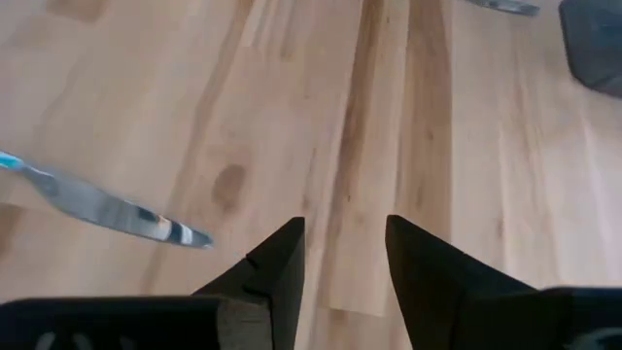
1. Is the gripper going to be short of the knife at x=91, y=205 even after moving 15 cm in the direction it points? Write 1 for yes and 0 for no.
0
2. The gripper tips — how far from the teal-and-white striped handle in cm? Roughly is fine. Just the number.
19
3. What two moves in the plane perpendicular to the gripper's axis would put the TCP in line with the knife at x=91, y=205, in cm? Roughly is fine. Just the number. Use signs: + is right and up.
(-14, -2)
